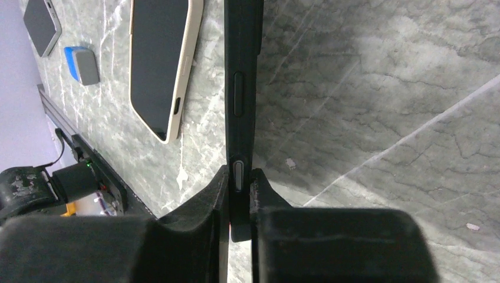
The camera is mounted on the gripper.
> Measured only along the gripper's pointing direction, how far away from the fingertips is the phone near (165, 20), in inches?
Roughly 4.4 in ahead of the tips.
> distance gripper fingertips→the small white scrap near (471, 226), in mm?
The small white scrap near (471, 226) is 112 mm away.
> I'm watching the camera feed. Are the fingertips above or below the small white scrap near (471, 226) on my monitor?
The fingertips appear above the small white scrap near (471, 226) in the shot.
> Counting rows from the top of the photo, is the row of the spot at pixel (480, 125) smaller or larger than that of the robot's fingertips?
The row number is smaller for the spot at pixel (480, 125).
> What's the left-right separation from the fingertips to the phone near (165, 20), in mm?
Something like 62 mm to the left.
